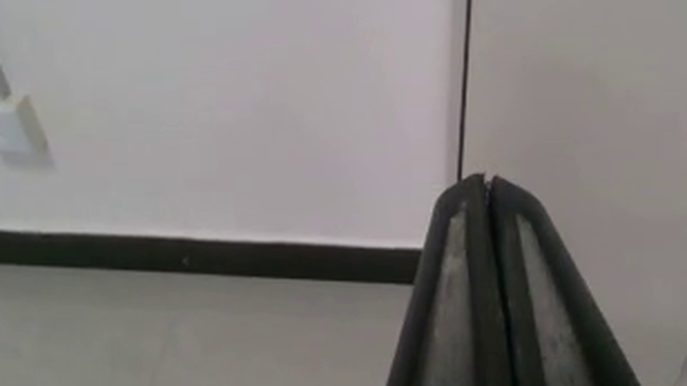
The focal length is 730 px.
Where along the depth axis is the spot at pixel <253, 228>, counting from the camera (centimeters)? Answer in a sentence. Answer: The camera sees the spot at pixel <253, 228> at a depth of 115.4 cm.
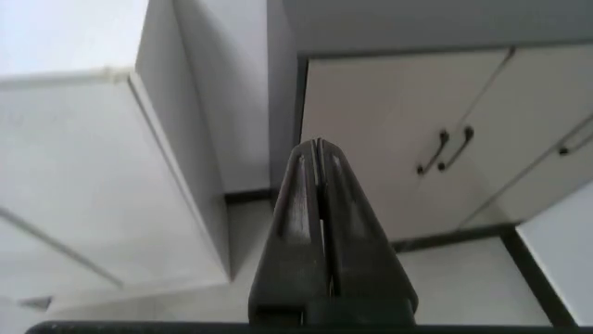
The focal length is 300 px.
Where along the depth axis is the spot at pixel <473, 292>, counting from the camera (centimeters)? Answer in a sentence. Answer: The camera sees the spot at pixel <473, 292> at a depth of 111.5 cm.
